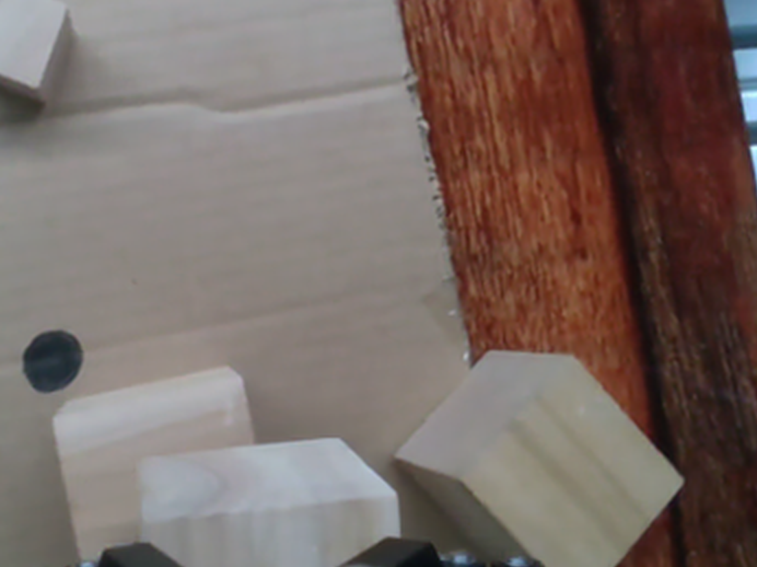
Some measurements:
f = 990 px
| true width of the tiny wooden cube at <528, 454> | 8 centimetres |
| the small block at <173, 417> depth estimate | 31 centimetres |
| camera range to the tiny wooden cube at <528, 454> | 32 centimetres |
